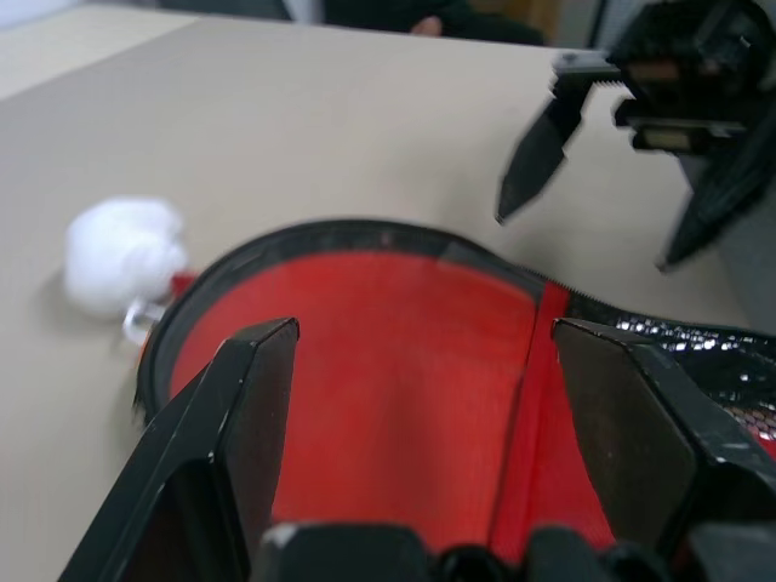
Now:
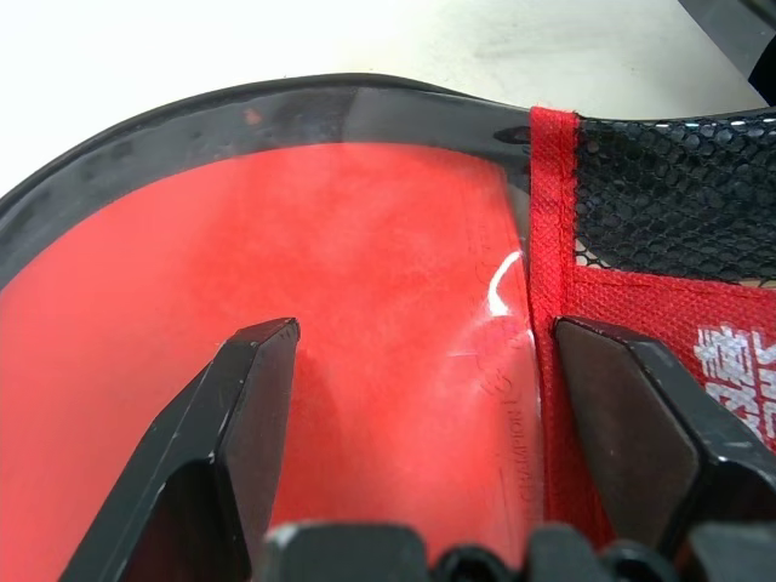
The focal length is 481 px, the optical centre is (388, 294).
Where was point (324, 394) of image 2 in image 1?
[409, 407]
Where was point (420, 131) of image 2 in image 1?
[498, 279]
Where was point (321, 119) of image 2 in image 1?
[442, 258]
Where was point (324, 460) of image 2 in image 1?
[401, 440]
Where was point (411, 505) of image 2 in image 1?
[444, 475]
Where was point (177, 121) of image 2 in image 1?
[359, 239]
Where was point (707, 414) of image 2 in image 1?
on the gripper
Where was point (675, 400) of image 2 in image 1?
on the gripper
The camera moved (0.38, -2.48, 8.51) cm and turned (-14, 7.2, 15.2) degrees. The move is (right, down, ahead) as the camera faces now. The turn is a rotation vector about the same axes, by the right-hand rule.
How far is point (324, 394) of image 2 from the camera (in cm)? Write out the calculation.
Same point in image 1: (409, 407)
Lens distortion: small
Corrected for the turn = (409, 407) rotated by (14, -7.2, -15.2) degrees = (362, 287)
Disparity in y = 287 − 394 = -107 px
Pixels from centre = 287 − 294 = -7 px
Depth = (focal length × move down − pixels from centre × move ahead) ÷ disparity = (481 × (-2.48) − (-7) × 8.51) ÷ (-107) = (-1192.88 − (-59.57)) ÷ (-107) = -1133.31 ÷ (-107) = 10.6 cm
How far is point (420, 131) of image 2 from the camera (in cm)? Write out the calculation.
Same point in image 1: (498, 279)
Lens distortion: small
Corrected for the turn = (498, 279) rotated by (14, -7.2, -15.2) degrees = (416, 139)
Disparity in y = 139 − 131 = 8 px, too small to triangulate
Depth by eye ≈ 13.4 cm
